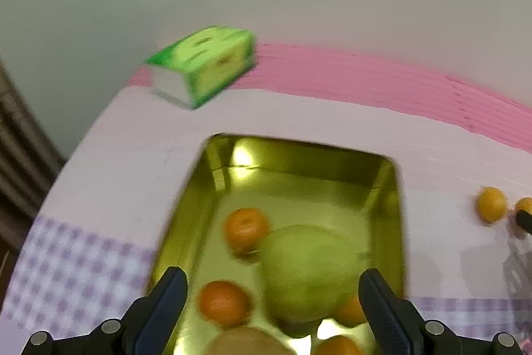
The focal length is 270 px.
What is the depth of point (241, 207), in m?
0.255
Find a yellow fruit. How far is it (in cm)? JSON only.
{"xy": [492, 204], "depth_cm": 22.1}
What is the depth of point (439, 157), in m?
0.290
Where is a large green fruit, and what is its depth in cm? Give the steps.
Position in the image: (311, 266)
Edges: (262, 280), (360, 262)
Size in the image = sqrt((360 - 262)^2 + (280 - 262)^2) = 100 px
Actual size ≈ 5.6 cm
Distance from the camera = focal length * actual size / size in the image = 270 * 5.6 / 100 = 15.1 cm
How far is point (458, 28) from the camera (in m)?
0.308
